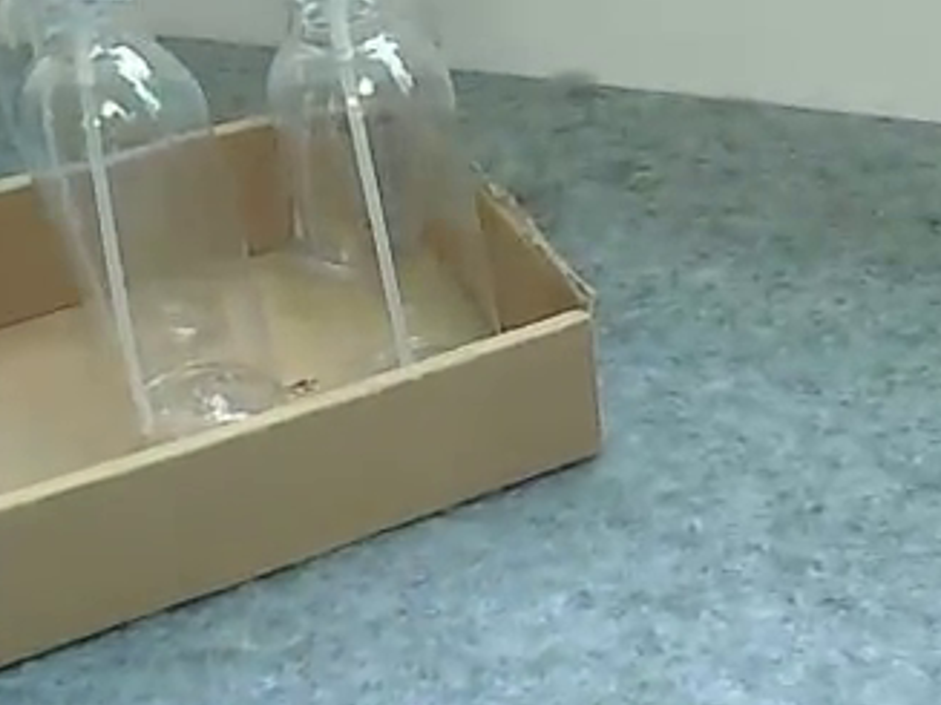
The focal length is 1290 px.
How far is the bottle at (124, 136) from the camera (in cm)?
28.5
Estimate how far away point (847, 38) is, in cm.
43.1
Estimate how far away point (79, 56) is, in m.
0.28
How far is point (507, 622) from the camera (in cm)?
27.8
